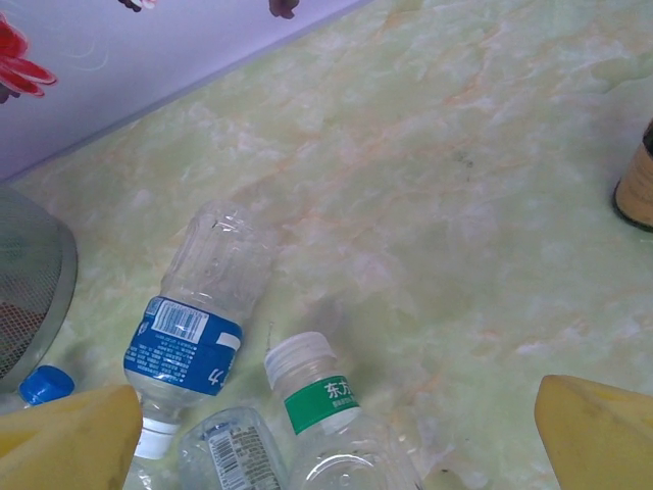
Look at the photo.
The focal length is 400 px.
In this picture, how far from the camera is the white-capped bottle located at (x=317, y=392) in centimetres? Format: JSON
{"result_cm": 20.6}
Tell me the distance from the viewpoint to pixel (x=55, y=18). Report lengths in centimetres. Format: JSON
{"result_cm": 37.9}
Is pixel (x=245, y=239) farther from the camera than pixel (x=217, y=442)? Format: JSON
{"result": true}
Based on this photo, what's the distance between pixel (x=217, y=442) and the white-capped bottle located at (x=317, y=392) in centimetres? Format: JSON
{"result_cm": 5.8}
Pixel (x=505, y=68) and pixel (x=523, y=384): which of them is farther from the lens? Format: JSON
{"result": "pixel (x=505, y=68)"}
From the camera, how far is pixel (x=58, y=387) in centimetres? Format: JSON
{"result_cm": 28.1}
Quick one: depth of pixel (x=321, y=280) in centimetres? Format: JSON
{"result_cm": 28.6}
Pixel (x=55, y=18) is how far from pixel (x=321, y=280) in centimetres? Format: JSON
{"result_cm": 36.7}
